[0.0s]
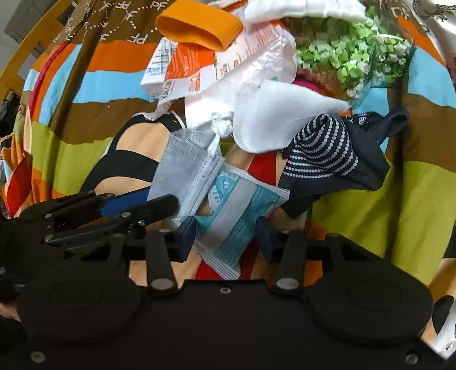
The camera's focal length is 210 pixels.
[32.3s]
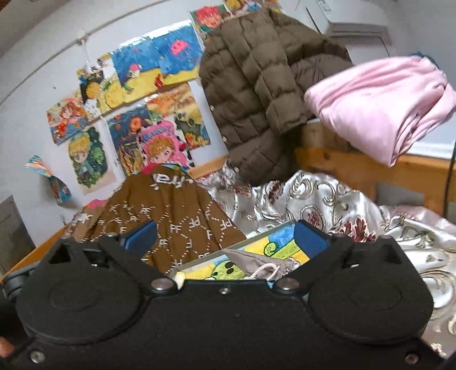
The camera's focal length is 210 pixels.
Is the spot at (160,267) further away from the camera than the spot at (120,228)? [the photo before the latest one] No.
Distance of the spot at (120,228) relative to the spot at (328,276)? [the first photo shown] About 10.4 cm, straight-line.
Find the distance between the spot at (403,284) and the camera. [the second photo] It's about 4.8 cm away.
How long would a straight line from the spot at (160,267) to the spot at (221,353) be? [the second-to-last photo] Looks like 4.0 cm.
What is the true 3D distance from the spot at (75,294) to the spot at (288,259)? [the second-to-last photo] About 7.4 cm.
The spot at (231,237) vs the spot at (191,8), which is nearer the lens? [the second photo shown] It looks like the spot at (231,237) is nearer.
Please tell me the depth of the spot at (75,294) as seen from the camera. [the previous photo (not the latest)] That's 4.4 cm.
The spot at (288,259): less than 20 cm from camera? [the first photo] Yes.
